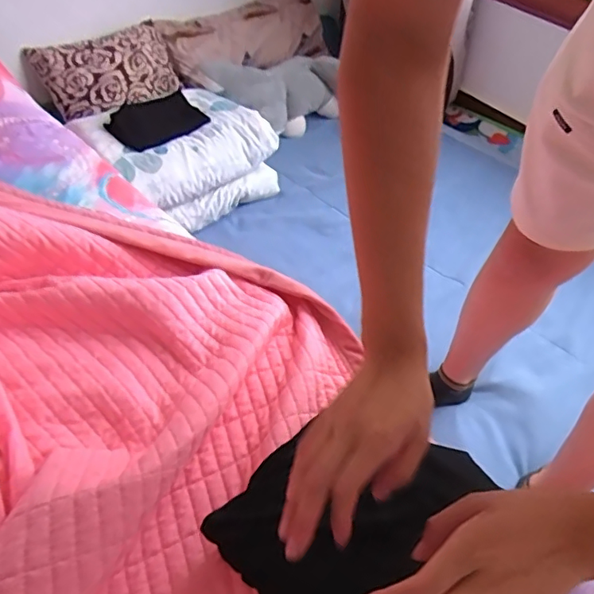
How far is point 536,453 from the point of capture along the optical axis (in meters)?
1.030

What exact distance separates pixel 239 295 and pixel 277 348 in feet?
0.327

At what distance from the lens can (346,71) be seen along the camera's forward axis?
42.9 cm

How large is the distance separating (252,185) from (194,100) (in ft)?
0.990

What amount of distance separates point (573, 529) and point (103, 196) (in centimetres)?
82.5

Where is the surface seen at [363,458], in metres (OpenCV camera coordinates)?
(0.051, 0.124, 0.387)

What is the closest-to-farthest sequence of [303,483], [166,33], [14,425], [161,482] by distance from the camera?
[303,483] → [161,482] → [14,425] → [166,33]

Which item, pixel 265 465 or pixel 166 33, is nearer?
pixel 265 465

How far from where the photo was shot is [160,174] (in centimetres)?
141.0

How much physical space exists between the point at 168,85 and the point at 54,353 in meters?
1.445

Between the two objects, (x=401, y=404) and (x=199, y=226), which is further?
(x=199, y=226)

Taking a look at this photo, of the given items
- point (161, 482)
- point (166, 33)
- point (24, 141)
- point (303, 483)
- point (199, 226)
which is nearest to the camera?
point (303, 483)

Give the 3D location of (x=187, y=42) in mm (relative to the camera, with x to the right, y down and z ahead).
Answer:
(-366, -861, 1893)

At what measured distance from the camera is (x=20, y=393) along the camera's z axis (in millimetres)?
618

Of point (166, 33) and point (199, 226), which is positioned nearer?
point (199, 226)

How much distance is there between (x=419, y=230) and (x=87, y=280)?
44.9cm

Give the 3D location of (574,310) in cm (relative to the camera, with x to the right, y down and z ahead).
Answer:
(72.4, 3.7, 130.5)

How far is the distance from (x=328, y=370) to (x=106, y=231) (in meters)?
0.387

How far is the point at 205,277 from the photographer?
2.325 feet

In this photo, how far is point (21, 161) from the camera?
968mm

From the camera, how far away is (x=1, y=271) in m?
0.720

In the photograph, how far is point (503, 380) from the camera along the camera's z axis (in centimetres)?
115.9

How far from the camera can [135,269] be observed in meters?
0.751
